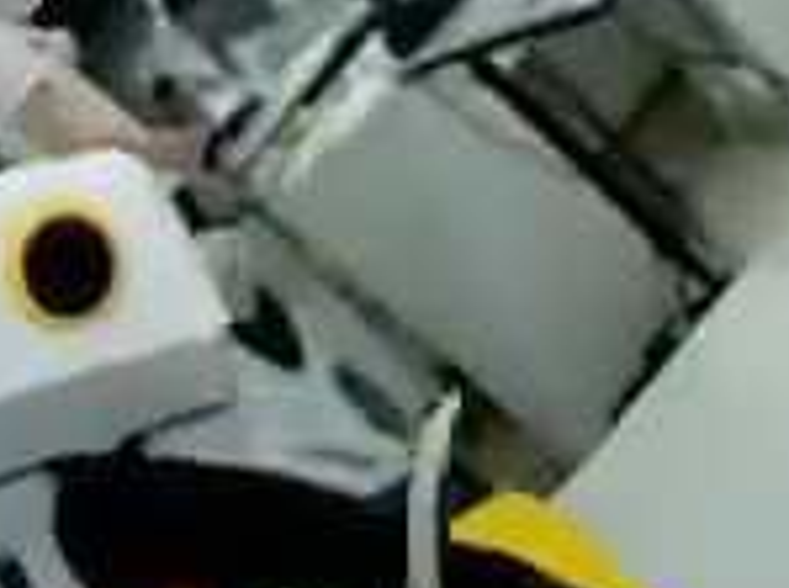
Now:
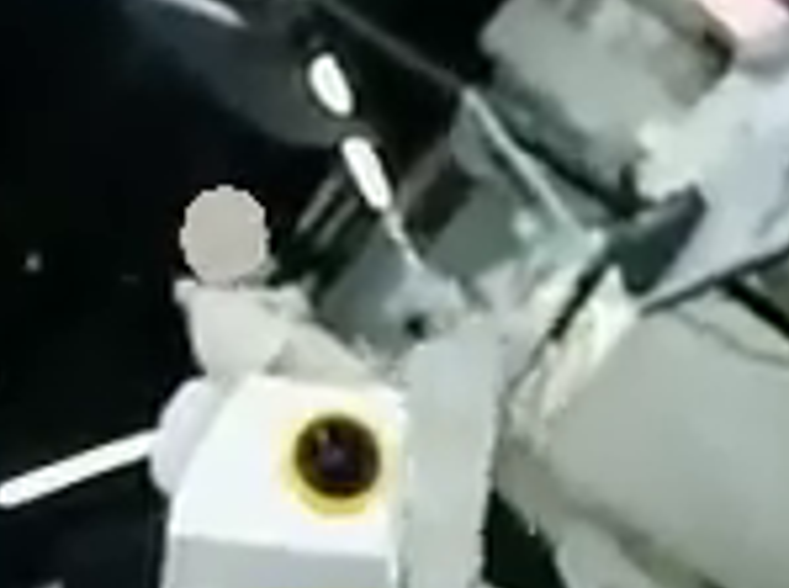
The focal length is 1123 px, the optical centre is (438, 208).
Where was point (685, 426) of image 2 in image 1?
[430, 202]
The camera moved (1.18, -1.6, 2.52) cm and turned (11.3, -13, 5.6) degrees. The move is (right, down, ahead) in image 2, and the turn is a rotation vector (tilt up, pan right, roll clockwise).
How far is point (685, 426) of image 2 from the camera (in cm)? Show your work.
Same point in image 1: (430, 202)
Lens distortion: too large to triangulate
Depth ≈ 171.3 cm
